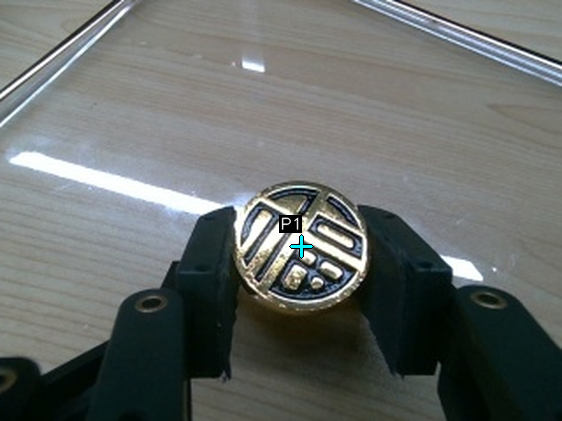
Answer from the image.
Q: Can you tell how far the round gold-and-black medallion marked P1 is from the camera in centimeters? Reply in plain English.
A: The camera is separated from the round gold-and-black medallion marked P1 by 8.6 cm.
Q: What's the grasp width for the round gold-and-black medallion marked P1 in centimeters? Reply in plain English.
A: From the image, the width of the round gold-and-black medallion marked P1 is estimated at 2.9 cm.
